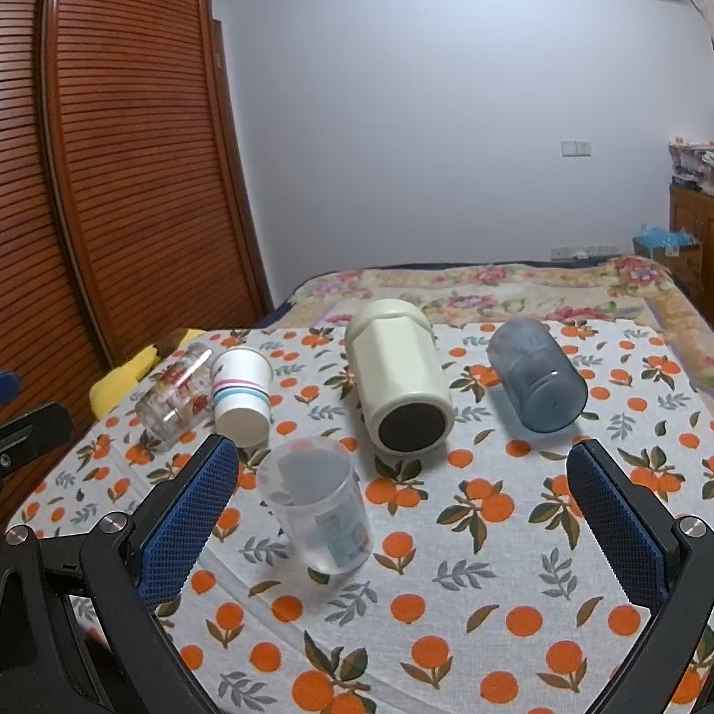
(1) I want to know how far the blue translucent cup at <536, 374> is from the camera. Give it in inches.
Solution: 12.0 inches
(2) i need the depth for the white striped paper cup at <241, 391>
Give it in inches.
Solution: 13.2 inches
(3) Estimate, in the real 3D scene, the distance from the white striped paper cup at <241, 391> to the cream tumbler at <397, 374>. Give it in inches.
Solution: 5.8 inches
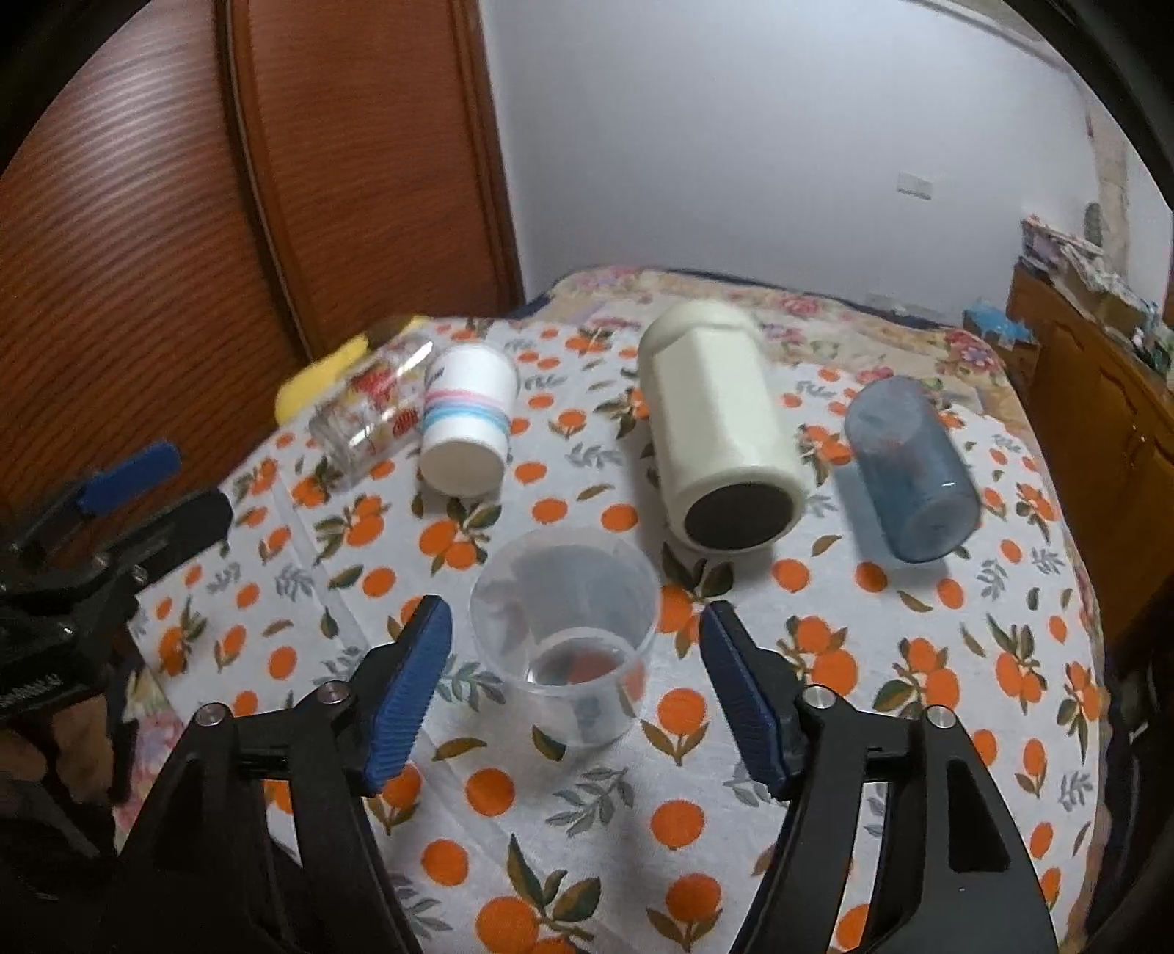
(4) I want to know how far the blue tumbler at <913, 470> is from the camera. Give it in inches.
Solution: 7.3 inches
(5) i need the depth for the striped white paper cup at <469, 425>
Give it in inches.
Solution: 9.7 inches
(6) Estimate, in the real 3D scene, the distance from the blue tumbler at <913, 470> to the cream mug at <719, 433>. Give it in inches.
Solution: 4.5 inches
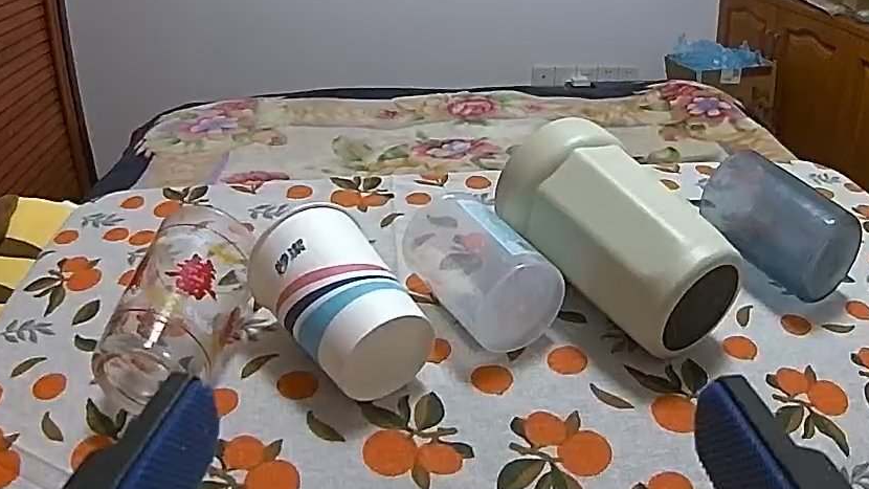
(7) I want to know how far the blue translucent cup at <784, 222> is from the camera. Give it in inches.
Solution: 14.0 inches
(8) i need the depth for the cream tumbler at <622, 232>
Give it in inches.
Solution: 12.3 inches
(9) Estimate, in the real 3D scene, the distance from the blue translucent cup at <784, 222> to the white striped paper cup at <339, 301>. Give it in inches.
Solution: 10.4 inches
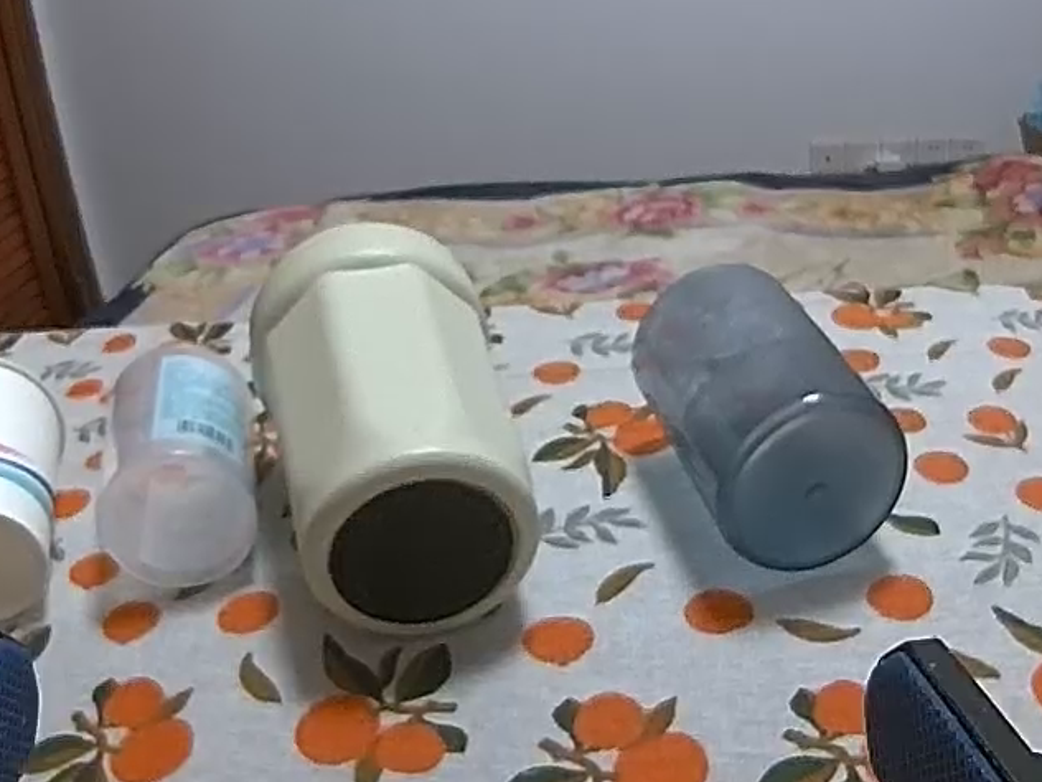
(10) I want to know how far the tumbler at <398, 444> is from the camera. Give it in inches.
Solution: 10.5 inches
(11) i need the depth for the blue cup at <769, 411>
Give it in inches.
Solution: 11.1 inches
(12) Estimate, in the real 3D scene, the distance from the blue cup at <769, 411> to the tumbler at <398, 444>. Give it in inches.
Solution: 4.2 inches
